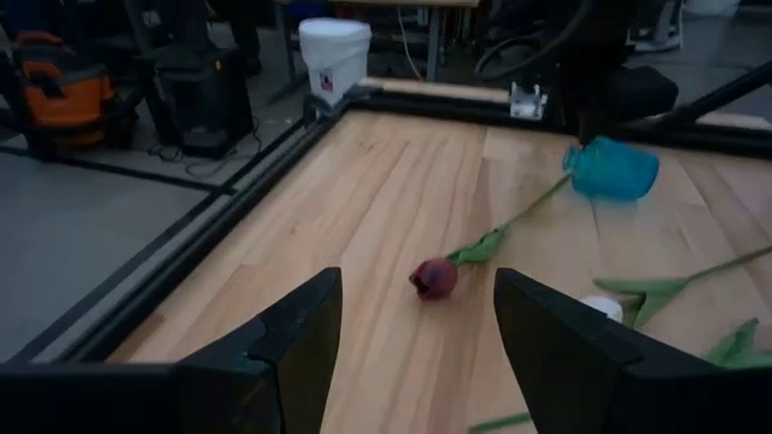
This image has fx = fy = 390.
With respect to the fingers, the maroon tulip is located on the right.
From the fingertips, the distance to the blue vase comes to 44 cm.
